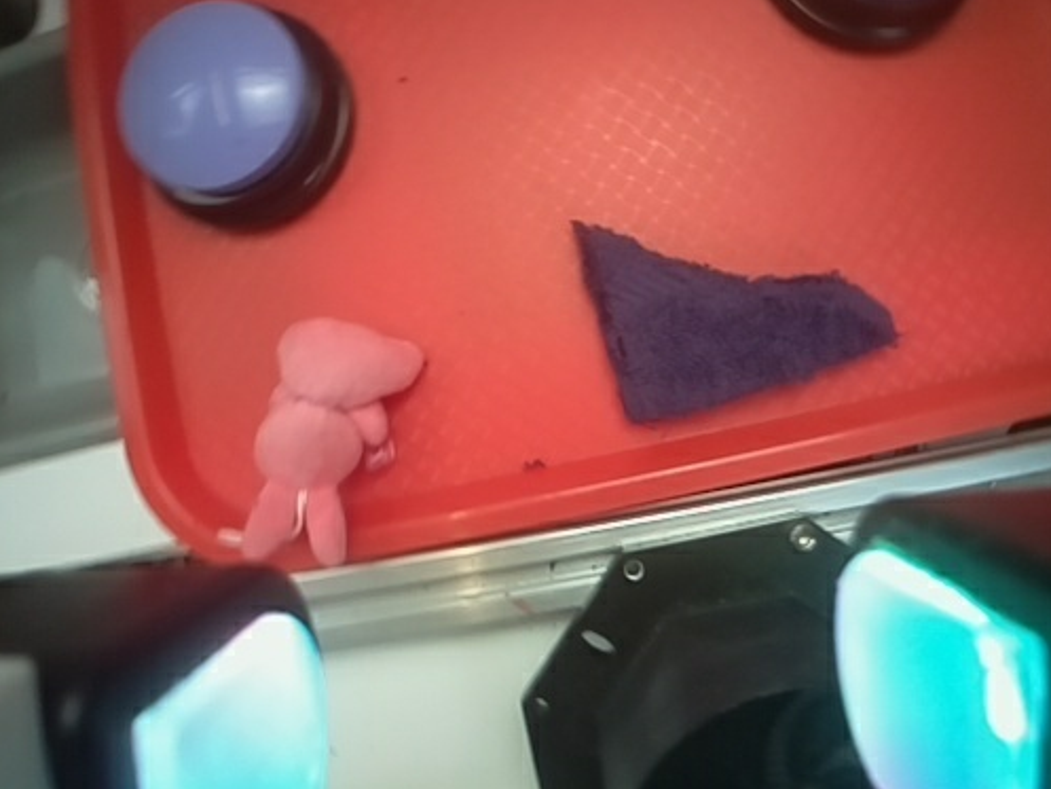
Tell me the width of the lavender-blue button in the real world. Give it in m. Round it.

Roughly 0.08 m

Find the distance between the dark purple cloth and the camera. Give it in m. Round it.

Roughly 0.25 m

